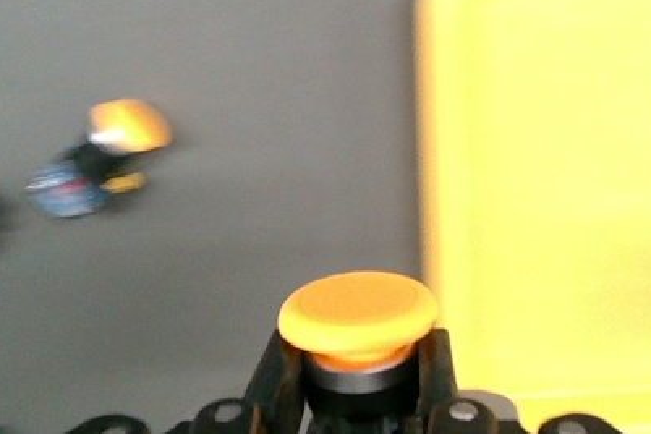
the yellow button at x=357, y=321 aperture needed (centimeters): 3.7
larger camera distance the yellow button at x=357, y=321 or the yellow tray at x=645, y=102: yellow tray
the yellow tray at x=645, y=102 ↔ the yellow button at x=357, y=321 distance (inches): 12.6
